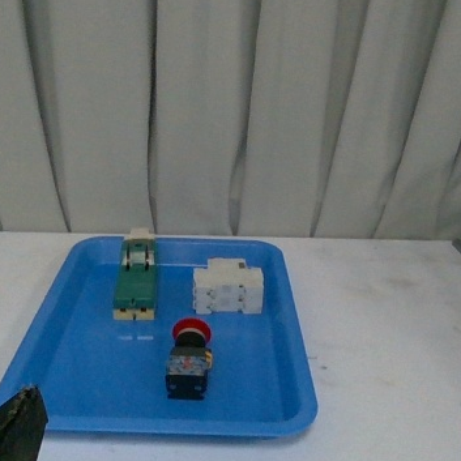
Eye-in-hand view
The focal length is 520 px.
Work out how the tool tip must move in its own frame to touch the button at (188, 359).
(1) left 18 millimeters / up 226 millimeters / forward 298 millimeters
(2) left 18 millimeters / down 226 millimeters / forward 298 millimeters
2
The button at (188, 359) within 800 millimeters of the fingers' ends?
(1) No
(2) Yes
2
